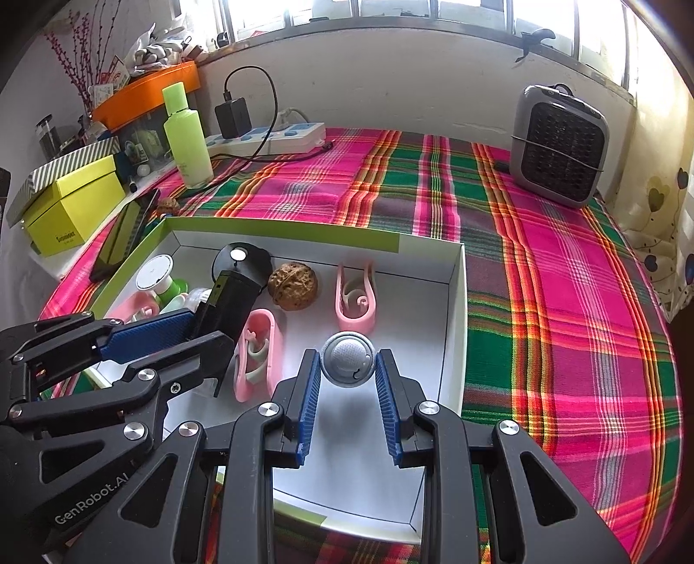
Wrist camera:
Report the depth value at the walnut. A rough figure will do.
6 inches
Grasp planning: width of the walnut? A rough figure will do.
1 inch
